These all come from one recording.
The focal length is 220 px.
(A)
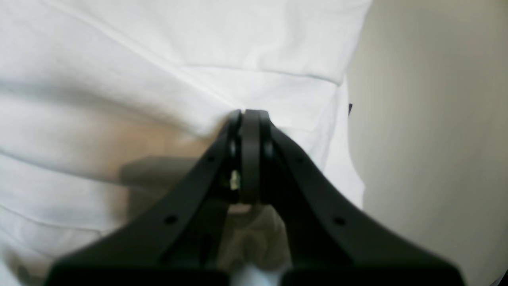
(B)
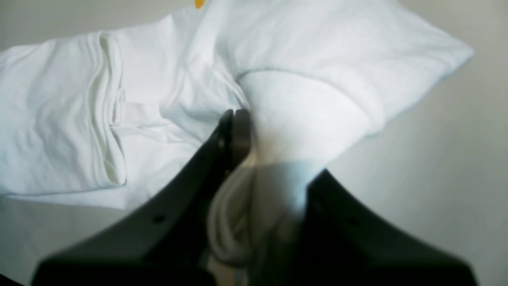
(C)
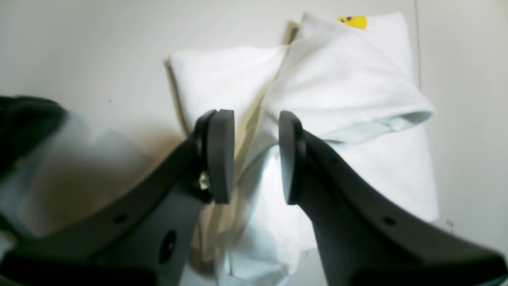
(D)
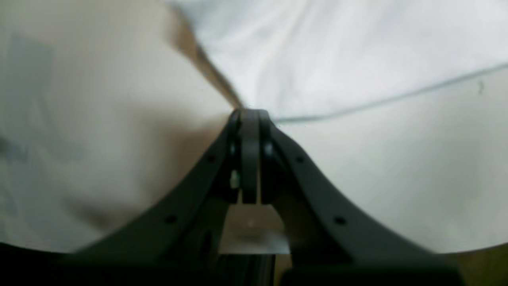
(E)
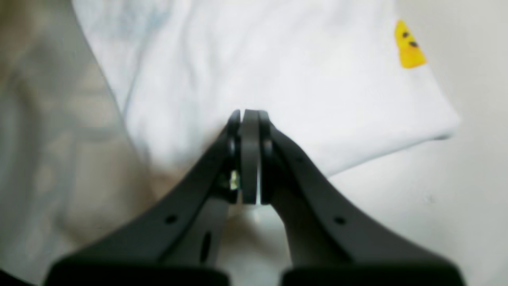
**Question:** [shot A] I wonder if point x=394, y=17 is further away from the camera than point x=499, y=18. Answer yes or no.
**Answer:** no

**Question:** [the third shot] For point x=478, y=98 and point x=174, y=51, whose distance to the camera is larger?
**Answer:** Point x=478, y=98 is further.

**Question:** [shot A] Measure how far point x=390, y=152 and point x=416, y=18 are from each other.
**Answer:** I'd say 9.6cm.

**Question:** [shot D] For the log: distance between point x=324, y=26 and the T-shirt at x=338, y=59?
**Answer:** Close to 2.0cm.

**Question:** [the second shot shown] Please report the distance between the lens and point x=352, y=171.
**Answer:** Its depth is about 22.2cm.

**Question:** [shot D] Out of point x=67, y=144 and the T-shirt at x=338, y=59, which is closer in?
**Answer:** The T-shirt at x=338, y=59 is closer.

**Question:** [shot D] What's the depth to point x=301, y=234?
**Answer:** Estimated at 7.1cm.

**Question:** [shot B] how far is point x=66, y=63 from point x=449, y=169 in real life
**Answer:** I'd say 42.0cm.

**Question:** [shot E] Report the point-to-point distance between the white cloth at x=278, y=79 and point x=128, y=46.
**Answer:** 12.4cm or so.

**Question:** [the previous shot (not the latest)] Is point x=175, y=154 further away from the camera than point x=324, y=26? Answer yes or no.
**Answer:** yes

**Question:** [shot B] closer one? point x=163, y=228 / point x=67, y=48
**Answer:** Going with point x=163, y=228.

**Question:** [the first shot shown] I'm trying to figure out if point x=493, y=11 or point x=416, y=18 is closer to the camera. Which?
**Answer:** Point x=416, y=18 is closer.

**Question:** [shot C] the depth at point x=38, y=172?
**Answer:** It's roughly 16.5cm from the lens.

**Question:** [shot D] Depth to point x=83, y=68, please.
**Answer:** The camera is 13.9cm from point x=83, y=68.

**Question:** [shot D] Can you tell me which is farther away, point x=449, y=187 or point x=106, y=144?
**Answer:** Farther: point x=106, y=144

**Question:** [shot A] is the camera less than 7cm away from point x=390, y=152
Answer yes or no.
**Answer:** no

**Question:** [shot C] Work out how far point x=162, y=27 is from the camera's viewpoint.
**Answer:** Roughly 18.9cm.

